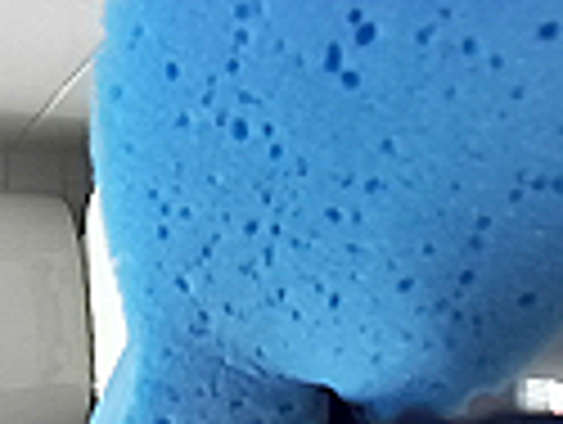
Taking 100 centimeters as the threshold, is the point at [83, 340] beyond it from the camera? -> No.
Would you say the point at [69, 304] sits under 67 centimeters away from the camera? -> Yes.
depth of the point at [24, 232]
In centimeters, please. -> 49.5 centimeters.
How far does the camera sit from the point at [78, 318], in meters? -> 0.503 meters.
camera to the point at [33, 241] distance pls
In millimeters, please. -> 496 millimeters.
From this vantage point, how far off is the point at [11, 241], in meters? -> 0.484 meters.
